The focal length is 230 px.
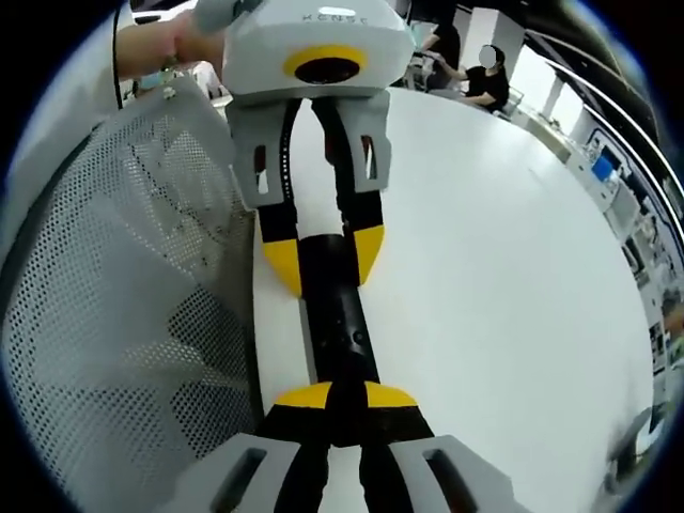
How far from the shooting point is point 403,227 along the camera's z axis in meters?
0.207

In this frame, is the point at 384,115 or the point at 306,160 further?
the point at 306,160

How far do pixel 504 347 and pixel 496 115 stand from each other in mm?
1938

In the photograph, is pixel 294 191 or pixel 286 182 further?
pixel 294 191

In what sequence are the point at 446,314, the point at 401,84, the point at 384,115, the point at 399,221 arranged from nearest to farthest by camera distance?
1. the point at 384,115
2. the point at 446,314
3. the point at 399,221
4. the point at 401,84

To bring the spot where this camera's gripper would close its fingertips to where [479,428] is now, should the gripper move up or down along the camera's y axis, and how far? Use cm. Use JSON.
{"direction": "down", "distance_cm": 6.2}

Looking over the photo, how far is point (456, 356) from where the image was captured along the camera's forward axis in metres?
0.148

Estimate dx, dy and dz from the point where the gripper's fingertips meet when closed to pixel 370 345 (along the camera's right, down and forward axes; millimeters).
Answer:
(7, -8, 15)

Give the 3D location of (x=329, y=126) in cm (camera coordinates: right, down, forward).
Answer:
(-0.8, -8.8, 11.4)

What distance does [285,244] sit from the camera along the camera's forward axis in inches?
5.33

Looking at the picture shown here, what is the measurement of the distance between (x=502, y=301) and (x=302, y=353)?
18.3 centimetres

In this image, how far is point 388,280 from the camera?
17.7cm

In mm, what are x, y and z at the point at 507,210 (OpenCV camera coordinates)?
(231, -90, 248)

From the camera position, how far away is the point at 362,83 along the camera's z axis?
0.079 m

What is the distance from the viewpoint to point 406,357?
5.79 inches

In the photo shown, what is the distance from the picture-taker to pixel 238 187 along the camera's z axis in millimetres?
114

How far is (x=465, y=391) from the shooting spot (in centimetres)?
13.4

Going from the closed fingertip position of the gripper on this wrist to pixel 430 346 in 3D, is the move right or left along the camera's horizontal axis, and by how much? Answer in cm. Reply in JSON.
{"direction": "right", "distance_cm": 5.3}

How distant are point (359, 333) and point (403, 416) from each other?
0.075 metres

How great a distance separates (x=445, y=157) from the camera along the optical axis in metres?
0.294

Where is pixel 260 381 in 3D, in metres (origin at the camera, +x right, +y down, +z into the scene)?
(-0.055, 0.071, 0.131)

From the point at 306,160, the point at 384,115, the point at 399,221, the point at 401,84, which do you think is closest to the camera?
the point at 384,115

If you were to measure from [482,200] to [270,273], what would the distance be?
10.72 inches

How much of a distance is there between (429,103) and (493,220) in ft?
1.612

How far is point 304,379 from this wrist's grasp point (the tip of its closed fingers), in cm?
4.0

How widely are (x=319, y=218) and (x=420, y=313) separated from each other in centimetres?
12.2

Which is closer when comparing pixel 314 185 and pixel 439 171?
pixel 314 185
